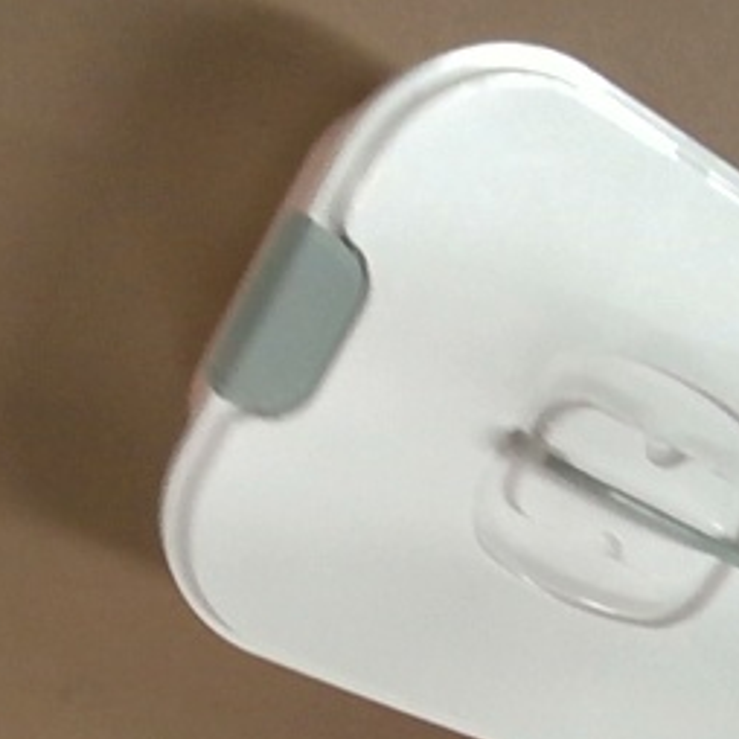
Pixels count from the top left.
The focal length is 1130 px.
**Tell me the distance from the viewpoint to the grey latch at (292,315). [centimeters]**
36.9 centimeters

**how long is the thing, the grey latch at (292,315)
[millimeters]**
64 millimeters

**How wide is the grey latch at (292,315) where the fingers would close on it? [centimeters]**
3.7 centimeters

